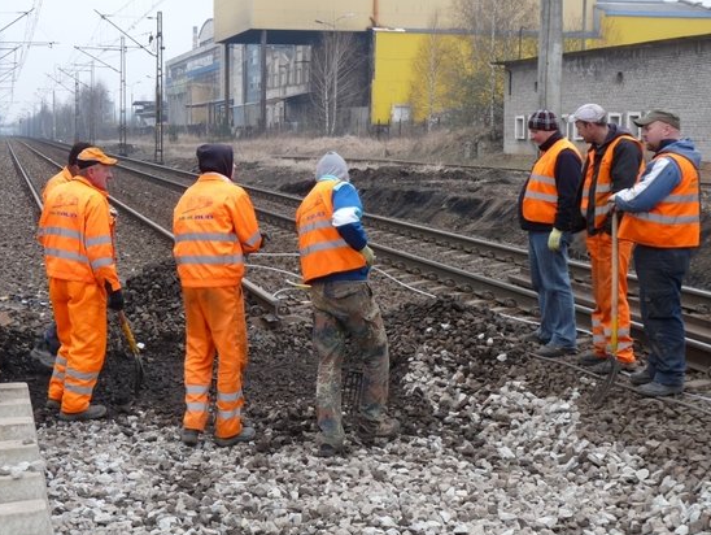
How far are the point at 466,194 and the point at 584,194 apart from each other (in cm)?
1388

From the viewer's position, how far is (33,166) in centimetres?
4633

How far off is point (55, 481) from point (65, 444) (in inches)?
28.8

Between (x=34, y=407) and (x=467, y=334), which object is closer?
(x=34, y=407)

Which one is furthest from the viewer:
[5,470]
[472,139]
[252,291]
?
[472,139]

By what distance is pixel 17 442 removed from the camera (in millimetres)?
5452

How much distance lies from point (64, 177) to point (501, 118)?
43.1 m

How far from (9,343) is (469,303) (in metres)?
4.96

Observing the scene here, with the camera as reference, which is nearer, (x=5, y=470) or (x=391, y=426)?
(x=5, y=470)

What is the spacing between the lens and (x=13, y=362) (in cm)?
808

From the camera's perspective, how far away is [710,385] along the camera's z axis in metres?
7.41

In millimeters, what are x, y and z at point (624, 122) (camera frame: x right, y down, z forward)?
(9130, -4909, 32980)

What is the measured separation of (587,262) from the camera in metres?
13.7

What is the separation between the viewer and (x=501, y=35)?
51702mm

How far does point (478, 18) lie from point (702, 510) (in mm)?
49574

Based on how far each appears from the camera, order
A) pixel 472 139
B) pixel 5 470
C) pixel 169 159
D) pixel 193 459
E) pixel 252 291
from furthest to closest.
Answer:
pixel 169 159 > pixel 472 139 > pixel 252 291 > pixel 193 459 > pixel 5 470

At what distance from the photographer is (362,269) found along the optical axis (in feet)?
21.0

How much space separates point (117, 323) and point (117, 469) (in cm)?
379

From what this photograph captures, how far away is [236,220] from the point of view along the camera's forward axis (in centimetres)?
642

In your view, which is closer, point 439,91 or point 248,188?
point 248,188

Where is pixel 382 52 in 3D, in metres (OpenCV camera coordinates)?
(1.81, -14.65, 65.88)

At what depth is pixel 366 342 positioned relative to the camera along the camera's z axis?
256 inches

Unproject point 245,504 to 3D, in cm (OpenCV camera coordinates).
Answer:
(-60, 130, 532)
